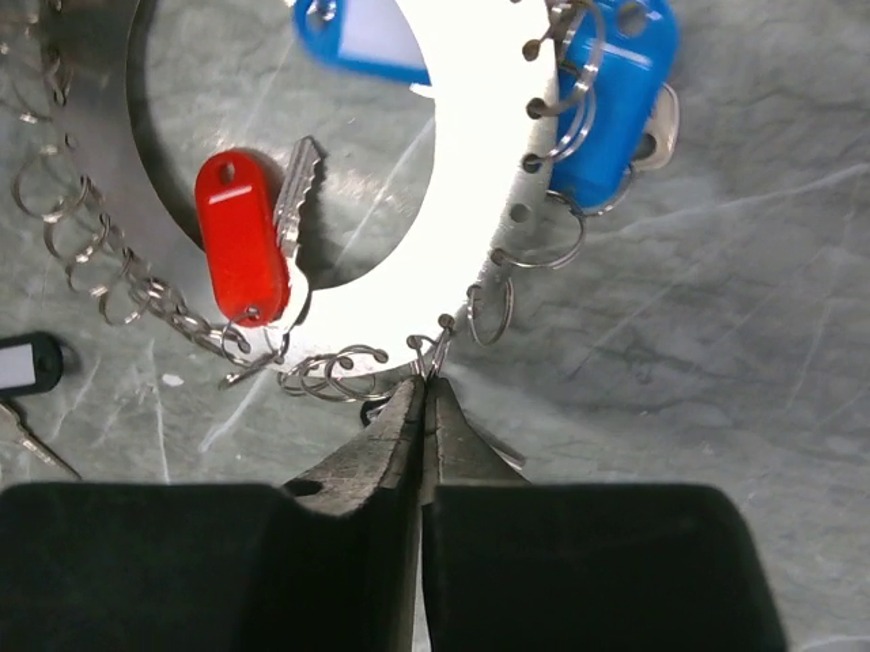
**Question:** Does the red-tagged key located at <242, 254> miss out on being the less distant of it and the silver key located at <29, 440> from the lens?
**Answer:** No

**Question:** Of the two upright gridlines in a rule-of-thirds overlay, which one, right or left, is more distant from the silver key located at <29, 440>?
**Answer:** Right

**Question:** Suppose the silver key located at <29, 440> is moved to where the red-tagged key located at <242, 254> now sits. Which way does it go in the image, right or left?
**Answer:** Right

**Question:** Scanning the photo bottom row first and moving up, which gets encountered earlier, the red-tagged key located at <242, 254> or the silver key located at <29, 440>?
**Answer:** The silver key

